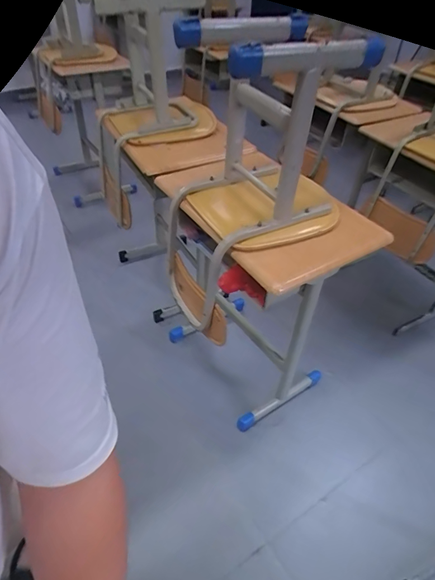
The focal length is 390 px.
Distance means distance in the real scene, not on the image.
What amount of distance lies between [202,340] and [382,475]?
844mm

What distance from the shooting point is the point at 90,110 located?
2287 mm

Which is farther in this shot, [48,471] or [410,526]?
[410,526]

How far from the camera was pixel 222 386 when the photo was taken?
1.583 m

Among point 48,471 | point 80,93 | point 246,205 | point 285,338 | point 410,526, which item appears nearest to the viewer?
point 48,471

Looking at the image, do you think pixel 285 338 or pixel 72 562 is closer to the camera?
pixel 72 562

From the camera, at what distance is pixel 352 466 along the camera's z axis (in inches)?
53.27

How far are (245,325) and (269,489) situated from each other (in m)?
0.580

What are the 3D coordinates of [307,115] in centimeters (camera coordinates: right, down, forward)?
(18.0, -35.0, 78.0)

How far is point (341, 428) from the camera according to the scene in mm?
1464

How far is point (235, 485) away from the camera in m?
1.302

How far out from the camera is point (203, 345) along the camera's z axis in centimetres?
169.1

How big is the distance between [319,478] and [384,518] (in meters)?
0.219

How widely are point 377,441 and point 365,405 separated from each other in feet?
0.481

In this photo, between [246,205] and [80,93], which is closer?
[246,205]

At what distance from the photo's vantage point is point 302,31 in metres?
0.949

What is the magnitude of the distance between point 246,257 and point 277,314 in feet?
2.999

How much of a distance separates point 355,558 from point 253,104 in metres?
1.297

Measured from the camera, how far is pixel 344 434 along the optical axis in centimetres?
144.7

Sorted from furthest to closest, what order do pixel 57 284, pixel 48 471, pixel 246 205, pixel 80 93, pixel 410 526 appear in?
pixel 80 93
pixel 410 526
pixel 246 205
pixel 48 471
pixel 57 284

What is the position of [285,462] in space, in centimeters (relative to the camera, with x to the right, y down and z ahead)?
(23.5, 59.7, 134.5)

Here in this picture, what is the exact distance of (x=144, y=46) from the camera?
1.446 meters

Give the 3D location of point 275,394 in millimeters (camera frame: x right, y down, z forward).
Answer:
(217, 388, 1446)
